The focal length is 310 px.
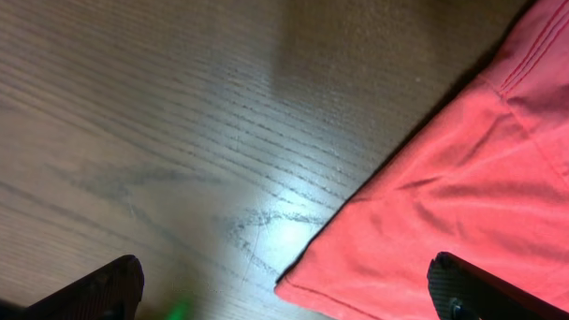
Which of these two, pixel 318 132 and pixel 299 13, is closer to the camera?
pixel 299 13

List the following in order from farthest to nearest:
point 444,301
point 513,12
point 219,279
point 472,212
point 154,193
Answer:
point 219,279 > point 154,193 > point 472,212 > point 513,12 > point 444,301

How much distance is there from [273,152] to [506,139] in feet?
0.428

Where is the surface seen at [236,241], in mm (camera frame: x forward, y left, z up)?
(218, 35, -59)

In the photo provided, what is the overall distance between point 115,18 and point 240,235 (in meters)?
0.153

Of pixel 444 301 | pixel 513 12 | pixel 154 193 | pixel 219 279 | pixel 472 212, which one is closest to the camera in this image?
pixel 444 301

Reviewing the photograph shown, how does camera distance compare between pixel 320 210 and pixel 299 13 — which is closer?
pixel 299 13

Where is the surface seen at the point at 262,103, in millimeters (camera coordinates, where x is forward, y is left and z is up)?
(176, 13, 33)

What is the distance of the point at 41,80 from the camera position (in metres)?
0.187

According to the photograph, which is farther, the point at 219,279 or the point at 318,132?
the point at 219,279

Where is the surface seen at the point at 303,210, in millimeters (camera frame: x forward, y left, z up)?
(201, -13, -34)

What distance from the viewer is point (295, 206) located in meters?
0.200

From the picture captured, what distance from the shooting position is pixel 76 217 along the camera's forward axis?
228 millimetres

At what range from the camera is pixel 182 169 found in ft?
0.655

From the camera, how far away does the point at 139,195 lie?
0.212 m

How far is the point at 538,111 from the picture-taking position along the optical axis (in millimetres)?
157

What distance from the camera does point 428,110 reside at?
16.6 cm

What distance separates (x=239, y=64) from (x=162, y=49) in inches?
1.75

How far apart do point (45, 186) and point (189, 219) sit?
10.9 cm

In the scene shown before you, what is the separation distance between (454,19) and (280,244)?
0.169 metres

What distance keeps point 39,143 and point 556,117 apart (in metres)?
0.313

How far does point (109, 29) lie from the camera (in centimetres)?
17.0

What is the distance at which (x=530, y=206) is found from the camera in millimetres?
178
